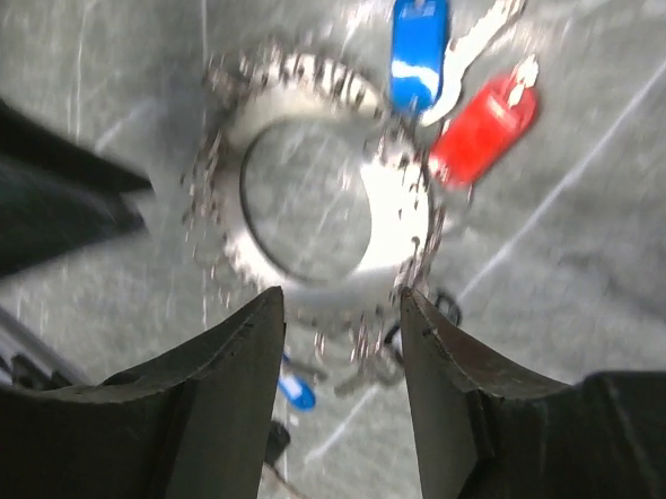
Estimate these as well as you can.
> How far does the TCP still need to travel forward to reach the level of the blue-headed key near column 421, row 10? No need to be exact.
9 centimetres
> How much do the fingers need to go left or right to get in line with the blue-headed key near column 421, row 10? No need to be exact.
right by 3 centimetres
